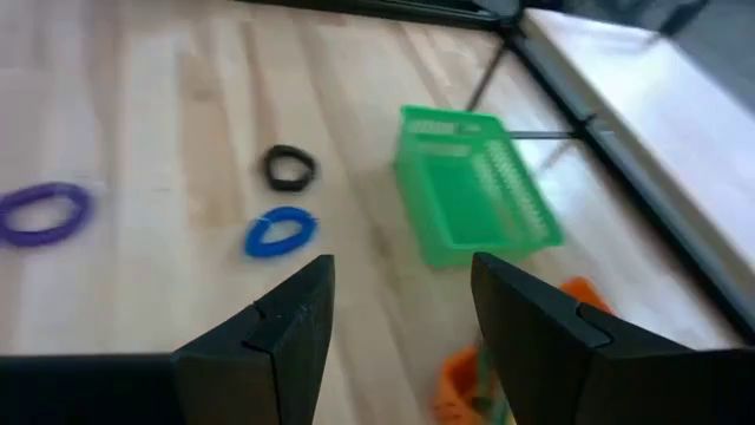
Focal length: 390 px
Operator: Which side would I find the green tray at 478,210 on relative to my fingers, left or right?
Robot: Confirmed: right.
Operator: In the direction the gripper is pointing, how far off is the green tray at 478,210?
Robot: 25.9 centimeters.
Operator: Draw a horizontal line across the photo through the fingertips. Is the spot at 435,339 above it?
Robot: No.
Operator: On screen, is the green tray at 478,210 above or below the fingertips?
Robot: In the camera image, the green tray at 478,210 is above the fingertips.
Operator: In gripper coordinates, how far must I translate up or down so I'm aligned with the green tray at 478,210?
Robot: Move 7.7 centimeters down.
